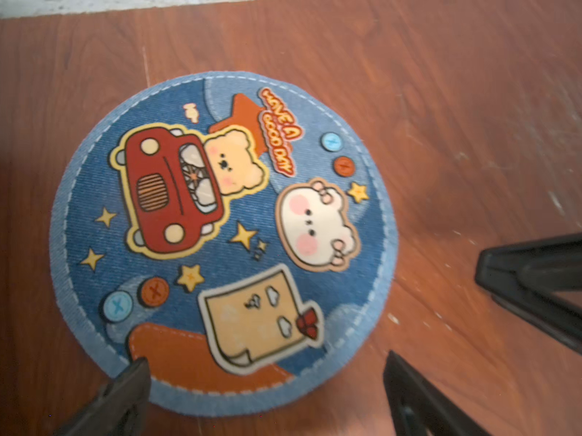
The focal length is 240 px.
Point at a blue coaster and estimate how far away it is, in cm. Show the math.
Pixel: (224, 237)
Edge pixels: (81, 144), (361, 343)
Apparent size = √((361 − 81)² + (343 − 144)²) = 344 px
Real size ≈ 18.4 cm
Depth = focal length × real size ÷ apparent size = 240 × 18.4 ÷ 344 = 12.8 cm
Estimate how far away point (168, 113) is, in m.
0.152
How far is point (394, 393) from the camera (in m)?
0.086
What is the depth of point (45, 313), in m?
0.113
